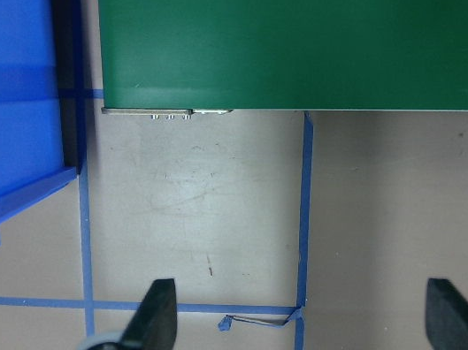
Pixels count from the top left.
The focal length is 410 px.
forward distance from the gripper tips along the gripper's pointing direction to the blue plastic bin @ (27, 171): 0.208 meters
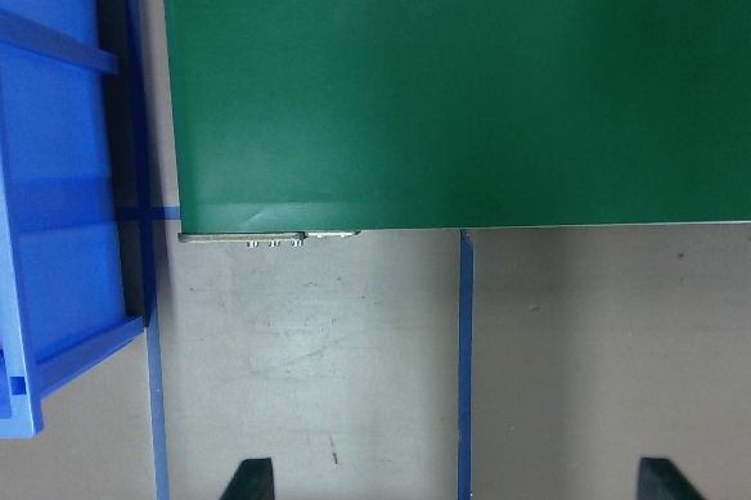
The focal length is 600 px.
forward distance from the gripper tips along the gripper's pointing direction to the blue plastic bin @ (64, 320): 0.208 meters
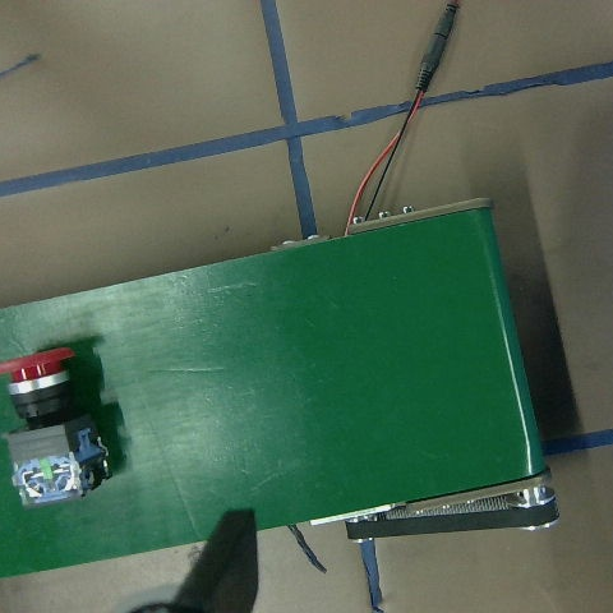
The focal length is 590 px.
forward distance from the gripper tips along the gripper's pointing direction to the red-capped button @ (38, 364): 0.156 meters
